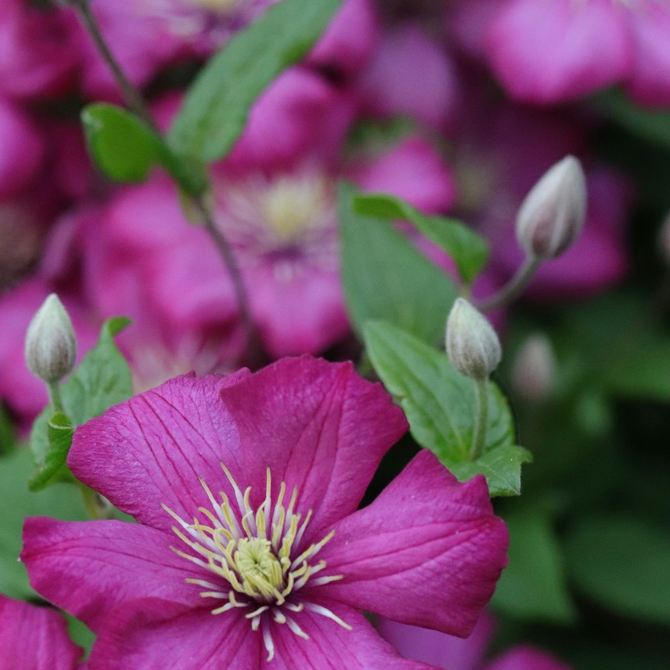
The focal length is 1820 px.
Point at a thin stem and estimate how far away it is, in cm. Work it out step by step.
Position in the image: (197, 201)
Edge pixels: (83, 1), (259, 349)
Apparent size = √((259 - 83)² + (349 - 1)²) = 390 px
Actual size ≈ 12.3 cm
Distance = focal length · actual size / apparent size = 1820 · 12.3 / 390 = 57.4 cm
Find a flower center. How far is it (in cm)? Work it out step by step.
Position in the image: (254, 557)
Edge pixels: (202, 483), (346, 625)
Apparent size = √((346 - 202)² + (625 - 483)²) = 202 px
Actual size ≈ 5.1 cm
Distance = focal length · actual size / apparent size = 1820 · 5.1 / 202 = 46.0 cm
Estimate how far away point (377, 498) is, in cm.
44.1
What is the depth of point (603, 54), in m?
0.665
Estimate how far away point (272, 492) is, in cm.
45.8
